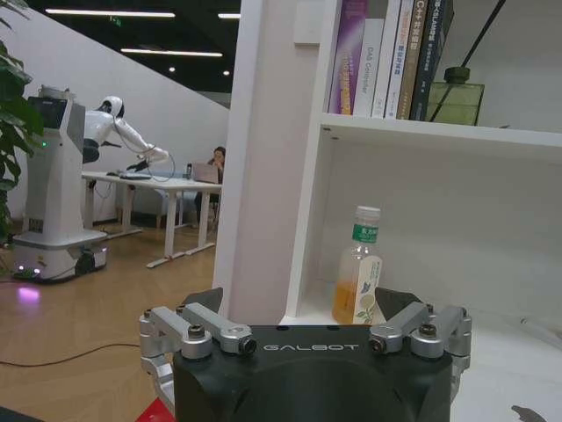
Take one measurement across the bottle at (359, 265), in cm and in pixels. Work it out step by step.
Actual span: about 6.8 cm
Edges: (340, 266), (381, 265)
Span in the image = sqrt((381 - 340)^2 + (266 - 265)^2) = 41 px
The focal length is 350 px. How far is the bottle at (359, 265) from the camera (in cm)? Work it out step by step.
Depth = focal length * actual span / span in the image = 350 * 6.8 / 41 = 58.0 cm
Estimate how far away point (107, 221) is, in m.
4.436
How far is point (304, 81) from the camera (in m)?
0.800
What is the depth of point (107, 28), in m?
5.778
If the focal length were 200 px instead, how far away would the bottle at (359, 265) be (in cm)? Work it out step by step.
Depth = focal length * actual span / span in the image = 200 * 6.8 / 41 = 33.2 cm
